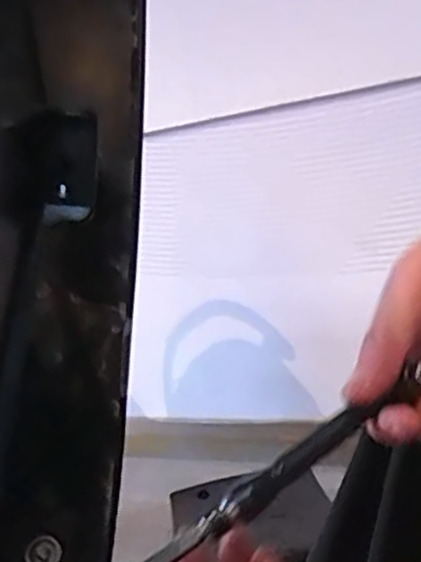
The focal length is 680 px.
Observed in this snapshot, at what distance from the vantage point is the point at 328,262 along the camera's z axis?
1220 mm

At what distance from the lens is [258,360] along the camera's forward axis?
4.091 ft

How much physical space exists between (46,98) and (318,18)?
106.7cm

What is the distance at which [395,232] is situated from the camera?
1.204 meters

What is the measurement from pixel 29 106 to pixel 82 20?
36 mm

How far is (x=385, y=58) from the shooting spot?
121.2cm

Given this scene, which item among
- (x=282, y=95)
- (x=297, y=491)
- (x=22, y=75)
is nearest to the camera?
(x=22, y=75)

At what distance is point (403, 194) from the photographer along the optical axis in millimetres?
1173

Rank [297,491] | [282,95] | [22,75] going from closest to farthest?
[22,75]
[297,491]
[282,95]

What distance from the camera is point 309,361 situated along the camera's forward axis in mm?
1257

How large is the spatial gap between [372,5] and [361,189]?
0.331 meters

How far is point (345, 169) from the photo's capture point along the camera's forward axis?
118.1cm

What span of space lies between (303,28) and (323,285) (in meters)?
0.462

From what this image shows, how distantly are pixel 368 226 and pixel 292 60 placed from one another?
33.2 cm

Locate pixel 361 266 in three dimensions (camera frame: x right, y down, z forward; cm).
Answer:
(27.7, -2.7, 122.3)

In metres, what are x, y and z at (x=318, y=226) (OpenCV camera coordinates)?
(0.194, -0.098, 1.200)

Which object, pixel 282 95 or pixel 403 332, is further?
pixel 282 95

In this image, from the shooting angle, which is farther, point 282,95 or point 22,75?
point 282,95

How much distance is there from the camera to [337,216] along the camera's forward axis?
1.199 metres

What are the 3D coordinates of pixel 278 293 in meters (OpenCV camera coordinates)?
(0.124, 0.024, 1.221)

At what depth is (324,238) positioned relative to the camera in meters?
1.206

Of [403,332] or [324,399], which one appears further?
[324,399]

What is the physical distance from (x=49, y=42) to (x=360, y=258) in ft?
3.373
